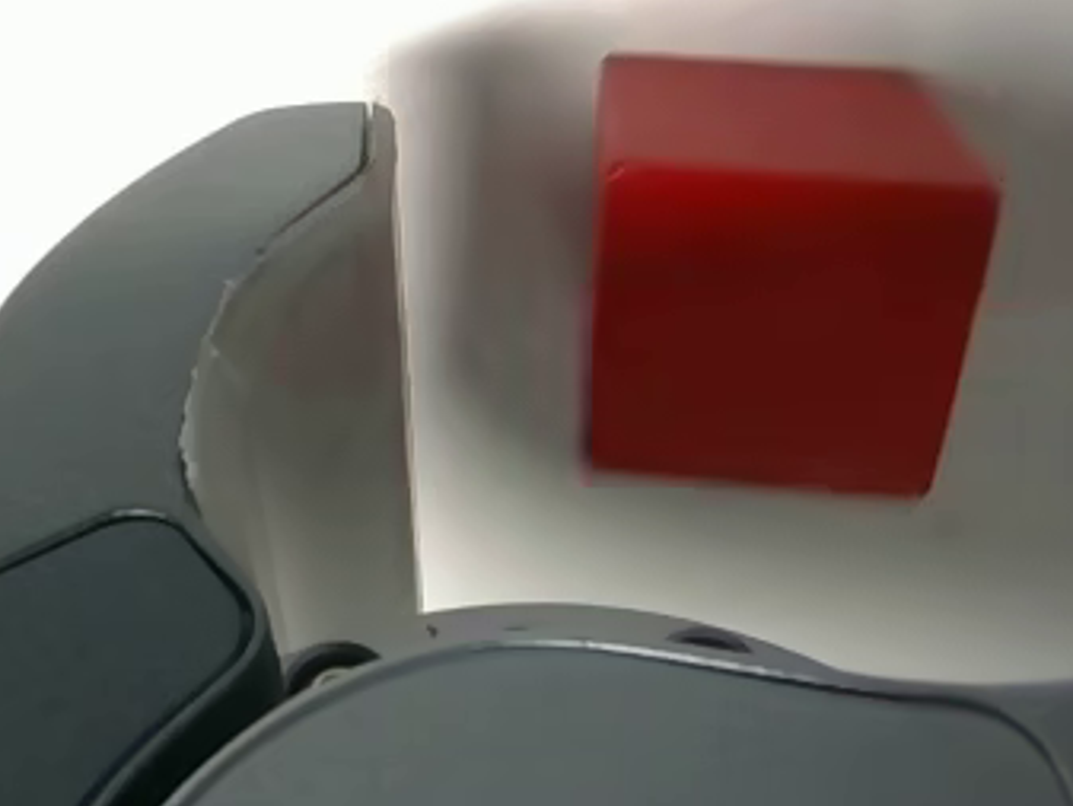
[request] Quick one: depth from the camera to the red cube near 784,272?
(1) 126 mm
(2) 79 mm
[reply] (1) 126 mm
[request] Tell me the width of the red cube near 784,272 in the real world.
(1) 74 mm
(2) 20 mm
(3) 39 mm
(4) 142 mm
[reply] (3) 39 mm
